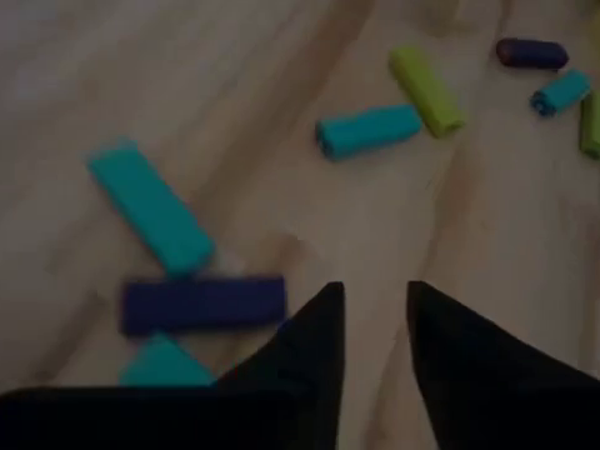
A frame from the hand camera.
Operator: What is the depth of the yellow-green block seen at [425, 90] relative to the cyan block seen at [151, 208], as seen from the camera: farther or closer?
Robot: farther
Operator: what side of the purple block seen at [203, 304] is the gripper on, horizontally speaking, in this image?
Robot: right
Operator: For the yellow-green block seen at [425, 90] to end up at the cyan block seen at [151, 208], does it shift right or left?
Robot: left
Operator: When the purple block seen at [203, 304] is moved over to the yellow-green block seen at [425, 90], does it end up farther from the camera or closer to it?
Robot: farther
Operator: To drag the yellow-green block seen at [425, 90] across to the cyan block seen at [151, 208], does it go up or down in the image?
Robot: down
